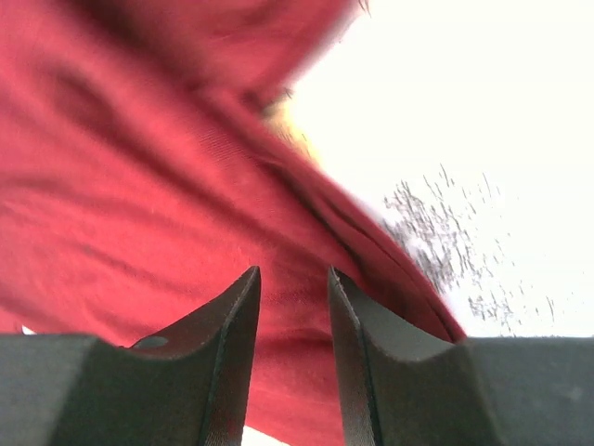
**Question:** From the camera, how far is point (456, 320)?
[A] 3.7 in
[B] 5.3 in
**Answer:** [B]

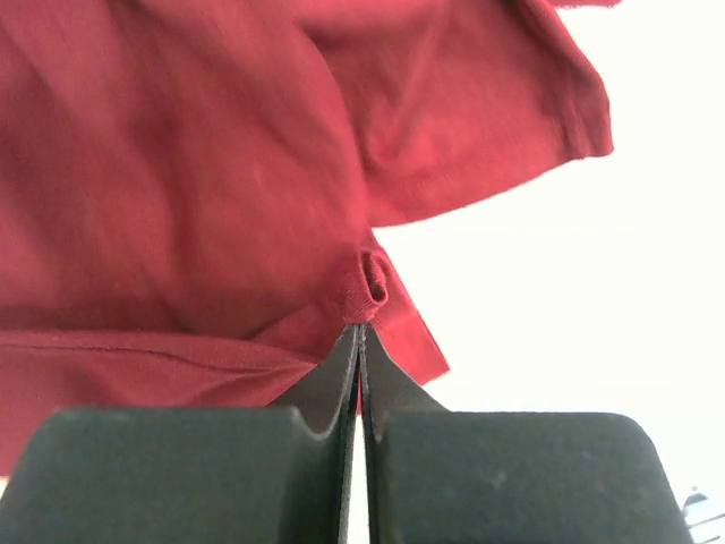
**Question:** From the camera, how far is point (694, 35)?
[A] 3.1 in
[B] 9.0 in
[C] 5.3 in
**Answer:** [B]

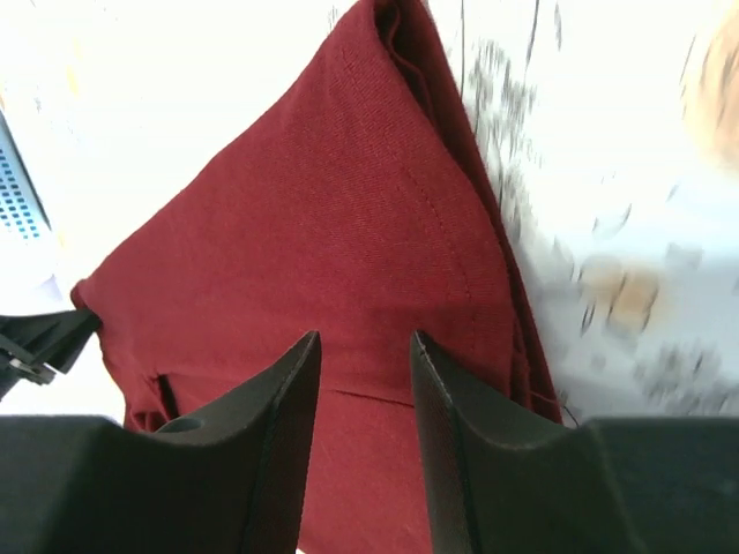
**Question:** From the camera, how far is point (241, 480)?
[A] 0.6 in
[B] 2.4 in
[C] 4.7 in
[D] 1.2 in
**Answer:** [B]

